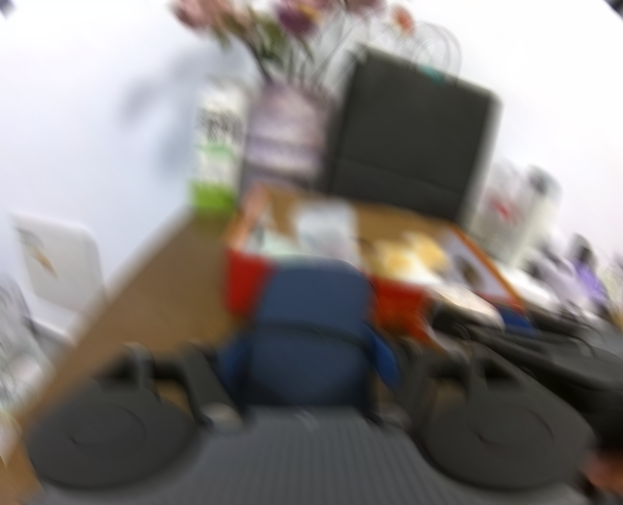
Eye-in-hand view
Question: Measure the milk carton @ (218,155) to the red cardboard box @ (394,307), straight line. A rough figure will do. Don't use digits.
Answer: thirty-six centimetres

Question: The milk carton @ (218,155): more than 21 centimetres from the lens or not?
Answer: yes

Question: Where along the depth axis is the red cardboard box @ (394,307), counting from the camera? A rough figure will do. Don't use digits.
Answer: twenty-six centimetres

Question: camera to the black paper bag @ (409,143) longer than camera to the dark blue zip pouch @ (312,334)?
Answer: yes

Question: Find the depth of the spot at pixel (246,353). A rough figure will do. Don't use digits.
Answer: twelve centimetres

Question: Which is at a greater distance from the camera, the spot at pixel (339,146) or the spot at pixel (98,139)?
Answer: the spot at pixel (98,139)

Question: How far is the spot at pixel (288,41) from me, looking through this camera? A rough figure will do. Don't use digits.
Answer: thirty-three centimetres

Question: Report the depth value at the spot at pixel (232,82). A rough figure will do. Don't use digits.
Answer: forty-one centimetres

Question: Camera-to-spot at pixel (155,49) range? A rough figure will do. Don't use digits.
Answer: forty-two centimetres

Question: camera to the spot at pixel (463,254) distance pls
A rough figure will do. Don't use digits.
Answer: forty-one centimetres

